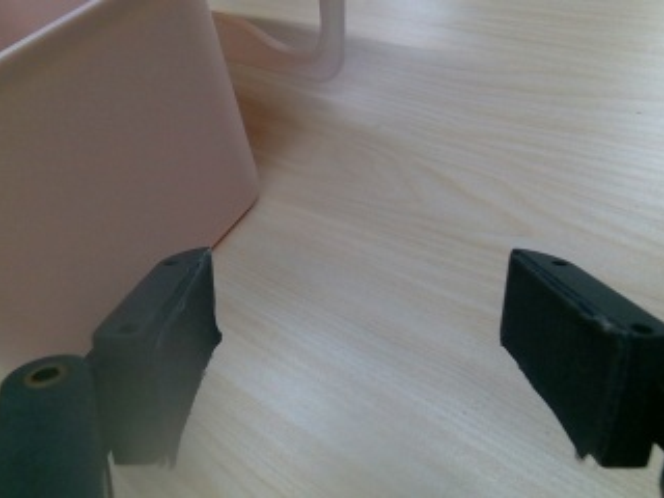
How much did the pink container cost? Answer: Can't tell from the photo.
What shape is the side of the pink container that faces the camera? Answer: It is a mostly flat panel with straight, slanting edges.
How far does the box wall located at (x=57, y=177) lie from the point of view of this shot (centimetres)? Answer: about 15.9 centimeters
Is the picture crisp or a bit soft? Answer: A bit soft and hazy.
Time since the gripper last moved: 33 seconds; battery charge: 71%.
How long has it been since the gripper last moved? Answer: 33 seconds.
